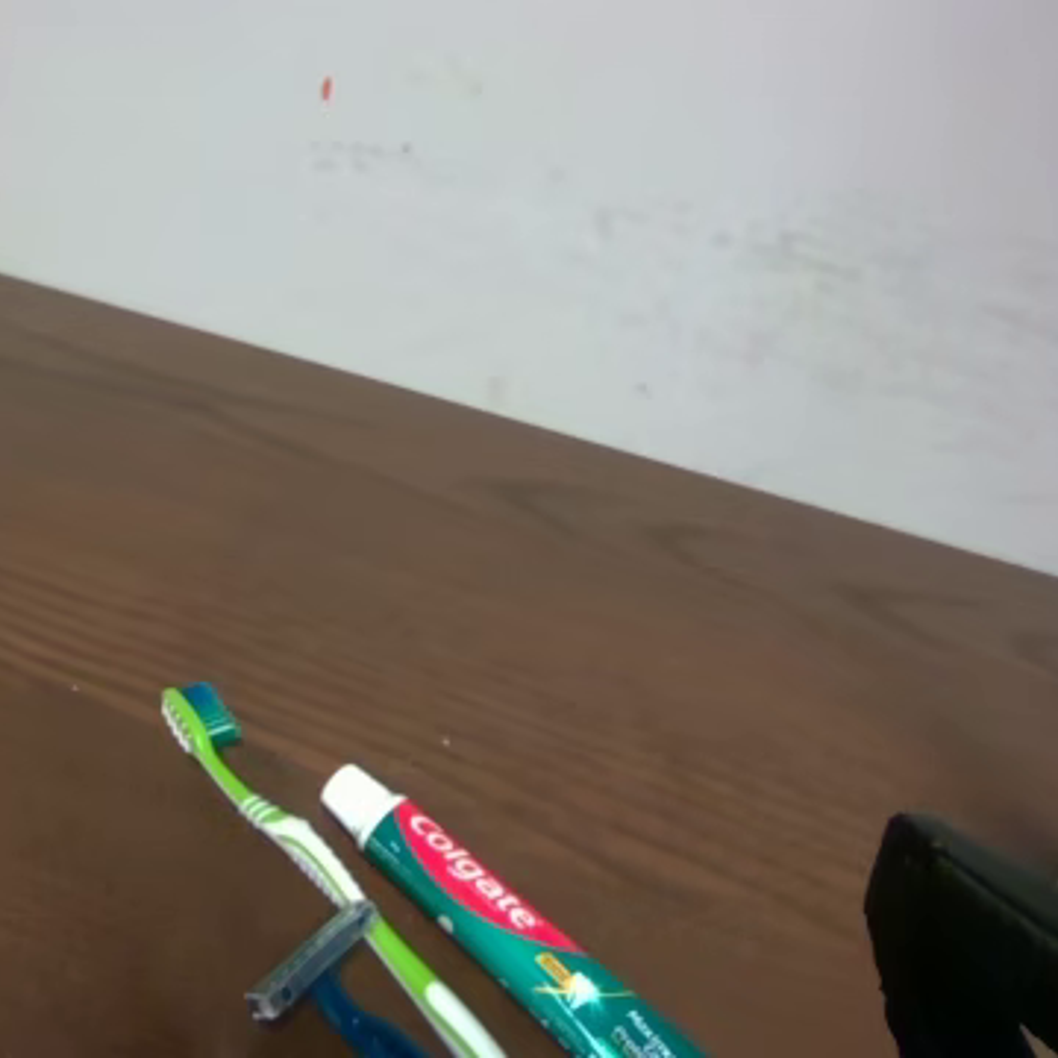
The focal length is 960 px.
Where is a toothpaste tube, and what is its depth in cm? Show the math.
Location: (501, 927)
Edges: (480, 959), (528, 903)
Size in pixels = √((528 - 480)² + (959 - 903)²) = 74 px
Physical size ≈ 2.1 cm
Distance = focal length · physical size / size in pixels = 960 · 2.1 / 74 = 27.2 cm
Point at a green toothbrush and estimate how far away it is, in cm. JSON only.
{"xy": [201, 721], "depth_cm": 32.7}
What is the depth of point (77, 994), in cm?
24.9
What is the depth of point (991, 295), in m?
0.527
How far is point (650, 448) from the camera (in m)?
0.614
